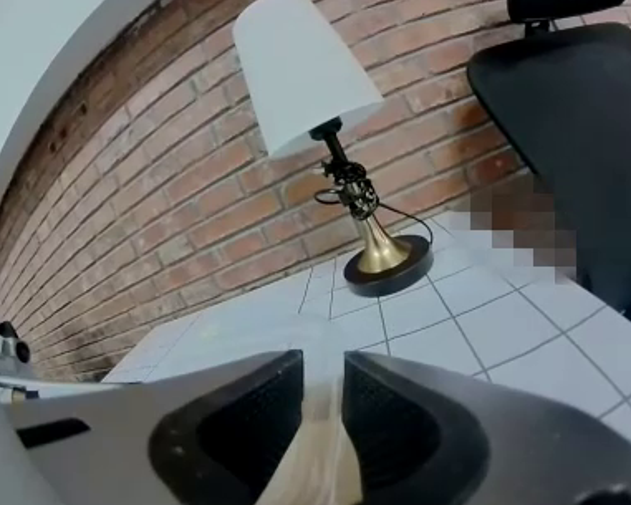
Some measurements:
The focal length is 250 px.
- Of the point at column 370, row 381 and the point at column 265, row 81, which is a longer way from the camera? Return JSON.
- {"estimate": "point at column 265, row 81"}
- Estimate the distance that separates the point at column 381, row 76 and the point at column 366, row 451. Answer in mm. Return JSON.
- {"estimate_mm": 520}
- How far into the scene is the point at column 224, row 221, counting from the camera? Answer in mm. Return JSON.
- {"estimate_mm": 532}
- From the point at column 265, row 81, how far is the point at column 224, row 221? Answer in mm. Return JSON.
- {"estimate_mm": 351}
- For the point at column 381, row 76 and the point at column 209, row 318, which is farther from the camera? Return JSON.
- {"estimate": "point at column 209, row 318"}
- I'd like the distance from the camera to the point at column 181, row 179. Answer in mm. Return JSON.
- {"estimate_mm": 509}
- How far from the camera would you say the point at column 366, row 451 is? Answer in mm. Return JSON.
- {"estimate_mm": 85}
